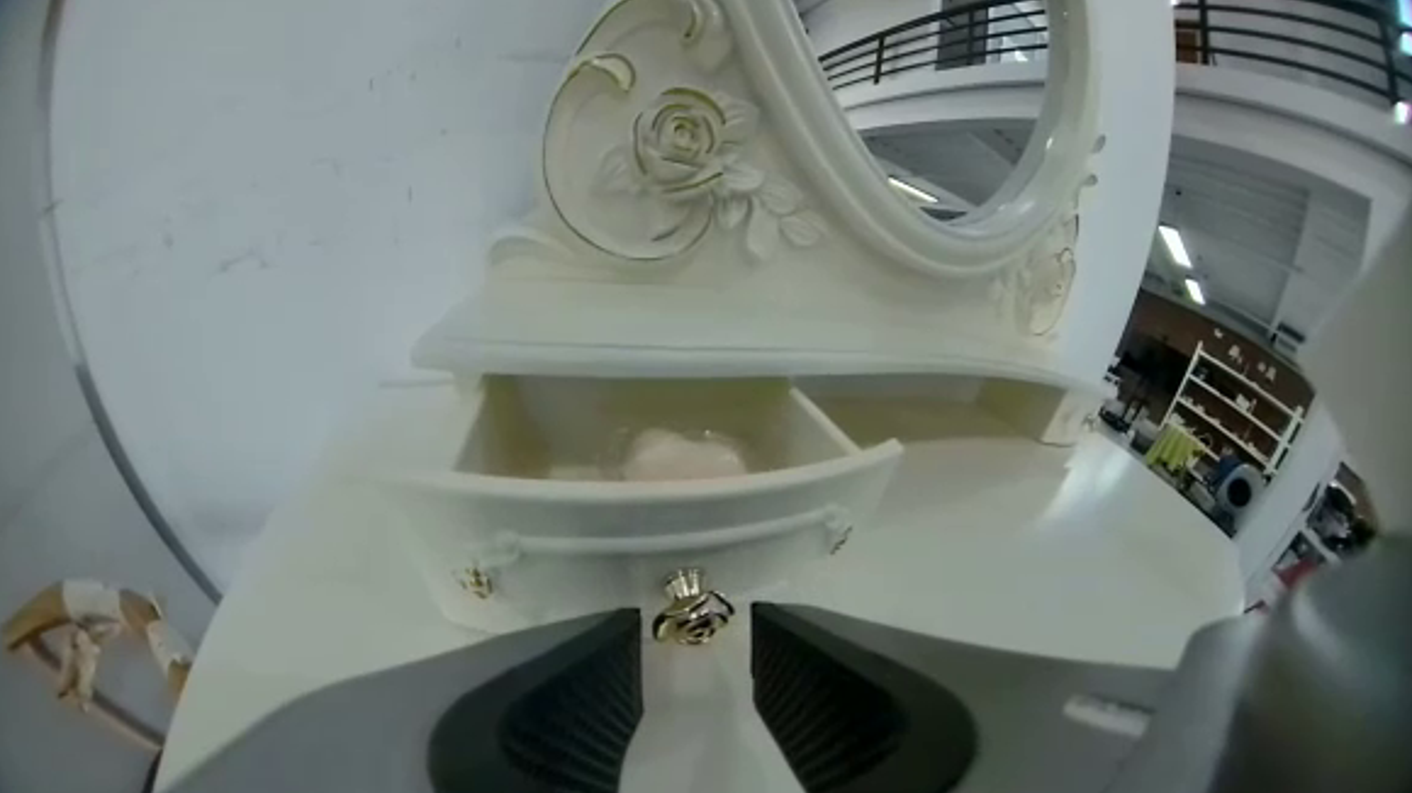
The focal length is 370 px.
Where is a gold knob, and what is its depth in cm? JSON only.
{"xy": [692, 609], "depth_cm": 10.2}
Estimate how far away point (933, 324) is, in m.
0.329
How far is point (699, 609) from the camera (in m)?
0.102
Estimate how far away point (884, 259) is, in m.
0.279
